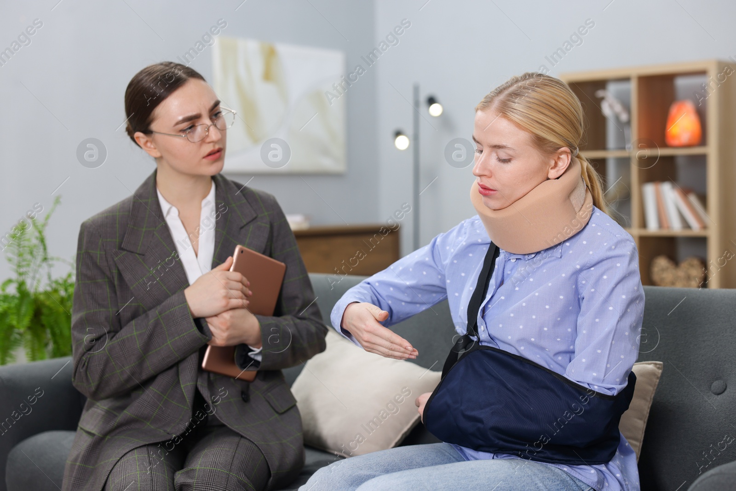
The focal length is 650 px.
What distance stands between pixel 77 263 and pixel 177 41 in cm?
270

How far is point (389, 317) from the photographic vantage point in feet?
4.79

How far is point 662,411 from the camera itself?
149cm

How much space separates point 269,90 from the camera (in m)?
4.33

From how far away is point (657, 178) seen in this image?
11.5ft

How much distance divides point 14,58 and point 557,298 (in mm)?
3183

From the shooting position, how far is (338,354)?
6.66 ft

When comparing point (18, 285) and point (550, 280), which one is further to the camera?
point (18, 285)

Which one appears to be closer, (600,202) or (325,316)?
(600,202)

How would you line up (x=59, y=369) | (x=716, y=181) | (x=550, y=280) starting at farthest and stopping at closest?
(x=716, y=181)
(x=59, y=369)
(x=550, y=280)

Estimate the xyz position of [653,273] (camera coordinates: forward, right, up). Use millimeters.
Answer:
(3490, 1523, -147)

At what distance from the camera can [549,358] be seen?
1182mm

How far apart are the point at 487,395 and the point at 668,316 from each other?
24.2 inches

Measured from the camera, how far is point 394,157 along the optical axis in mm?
5012

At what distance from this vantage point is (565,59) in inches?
160

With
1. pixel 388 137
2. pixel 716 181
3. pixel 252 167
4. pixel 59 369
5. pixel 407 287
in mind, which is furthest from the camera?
pixel 388 137

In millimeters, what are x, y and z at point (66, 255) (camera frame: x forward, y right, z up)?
(3500, -1616, -52)

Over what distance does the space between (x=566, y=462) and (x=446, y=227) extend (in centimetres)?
364

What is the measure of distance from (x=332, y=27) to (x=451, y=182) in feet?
4.60

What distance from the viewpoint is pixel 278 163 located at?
438 cm

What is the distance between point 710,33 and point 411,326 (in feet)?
8.84

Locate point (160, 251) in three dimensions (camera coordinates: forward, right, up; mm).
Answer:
(1566, -497, -14)
